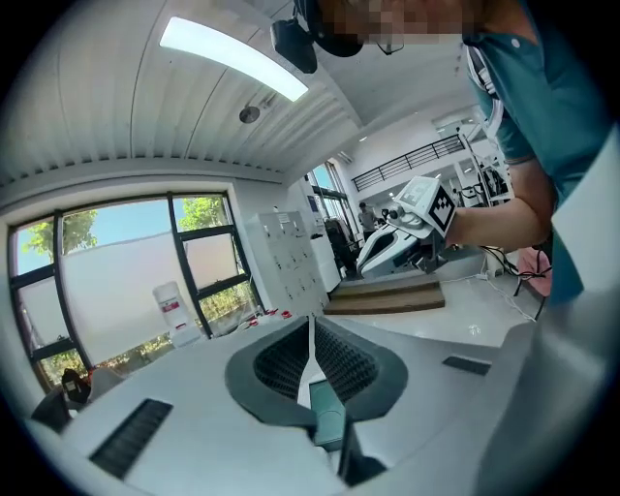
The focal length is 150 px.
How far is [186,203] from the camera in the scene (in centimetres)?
248.0

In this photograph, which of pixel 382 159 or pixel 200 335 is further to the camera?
pixel 382 159

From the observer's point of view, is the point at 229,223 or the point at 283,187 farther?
the point at 283,187

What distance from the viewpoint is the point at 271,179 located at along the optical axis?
3.82 m

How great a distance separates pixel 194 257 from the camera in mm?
2399

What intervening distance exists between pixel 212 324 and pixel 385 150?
12.13 m

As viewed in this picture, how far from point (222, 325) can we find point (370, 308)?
9.637 feet

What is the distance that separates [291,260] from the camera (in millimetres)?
2972

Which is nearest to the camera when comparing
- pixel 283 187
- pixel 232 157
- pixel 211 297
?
pixel 211 297

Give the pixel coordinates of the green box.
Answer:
(328, 423)

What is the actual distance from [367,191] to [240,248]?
9439 mm

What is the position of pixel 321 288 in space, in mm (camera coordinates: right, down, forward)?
(222, 1047, 3458)

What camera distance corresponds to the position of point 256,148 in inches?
109.31

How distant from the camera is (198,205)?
2.68 m

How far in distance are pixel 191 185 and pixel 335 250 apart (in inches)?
158.81

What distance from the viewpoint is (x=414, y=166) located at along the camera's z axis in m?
7.81

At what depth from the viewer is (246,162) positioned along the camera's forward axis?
10.192 ft

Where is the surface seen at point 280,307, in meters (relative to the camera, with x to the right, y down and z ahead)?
(-0.643, 1.280, 2.823)
